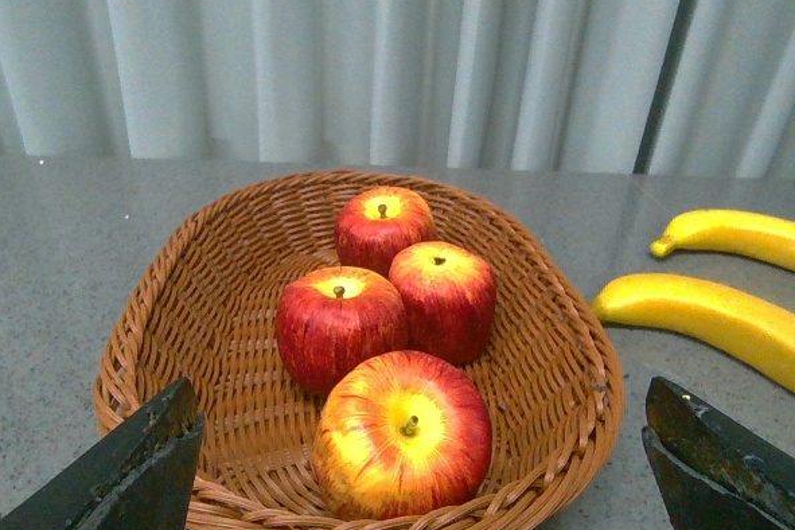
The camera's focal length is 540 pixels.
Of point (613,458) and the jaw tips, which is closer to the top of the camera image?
the jaw tips
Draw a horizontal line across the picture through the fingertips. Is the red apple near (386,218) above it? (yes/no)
yes
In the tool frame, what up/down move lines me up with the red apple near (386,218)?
down: 7.6 centimeters
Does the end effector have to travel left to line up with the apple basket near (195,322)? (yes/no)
yes
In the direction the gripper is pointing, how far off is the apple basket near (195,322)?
18.4 centimeters
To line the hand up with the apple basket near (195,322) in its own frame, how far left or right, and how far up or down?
left: 10.8 centimeters, down: 11.5 centimeters
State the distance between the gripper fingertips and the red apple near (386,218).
25.8 centimeters
